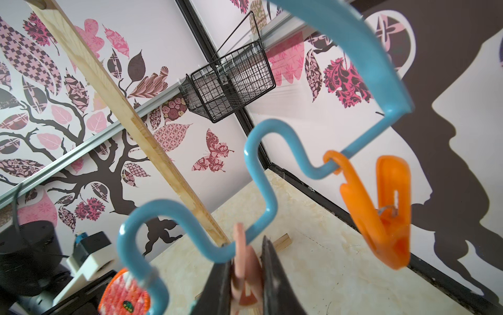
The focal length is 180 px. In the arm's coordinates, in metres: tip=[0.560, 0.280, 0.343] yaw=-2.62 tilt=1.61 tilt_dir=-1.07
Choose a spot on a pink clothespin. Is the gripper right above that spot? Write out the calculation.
Pink clothespin: at (241, 246)
Spot straight below the gripper: (246, 252)
Gap right in the picture ≈ 0.006 m, after correcting for the viewing angle (in raw pixels, the point is left of the landing spot)
Gap up in the picture ≈ -0.012 m, after correcting for the viewing angle (in raw pixels, the point is above the landing spot)
Picture right, in the arm's axes = (cos(yaw), sin(yaw)) = (cos(-2.62), sin(-2.62)) = (-0.867, -0.498)
Picture up, in the arm's axes = (-sin(yaw), cos(yaw)) = (0.498, -0.867)
Move = gap right × picture right + gap up × picture up = 0.006 × (-0.867, -0.498) + (-0.012) × (0.498, -0.867) = (-0.011, 0.007) m
Target = tip + move = (0.560, 0.280) + (-0.011, 0.007) = (0.549, 0.287) m
Length of the move = √((-0.011)² + 0.007²) = 0.013 m
Lined up (within 0.02 m)? 0.013 < 0.02, so yes
